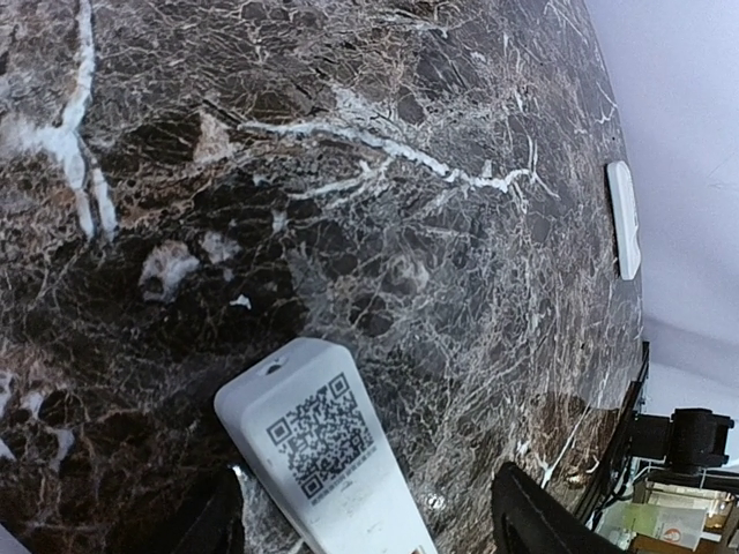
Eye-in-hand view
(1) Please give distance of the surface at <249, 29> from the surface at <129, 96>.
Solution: 1.8 in
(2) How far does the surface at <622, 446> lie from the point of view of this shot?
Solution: 16.0 in
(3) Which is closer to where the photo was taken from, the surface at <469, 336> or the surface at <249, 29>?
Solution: the surface at <249, 29>
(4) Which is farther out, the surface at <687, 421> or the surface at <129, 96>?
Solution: the surface at <687, 421>
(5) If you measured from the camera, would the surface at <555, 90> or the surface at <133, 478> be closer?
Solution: the surface at <133, 478>
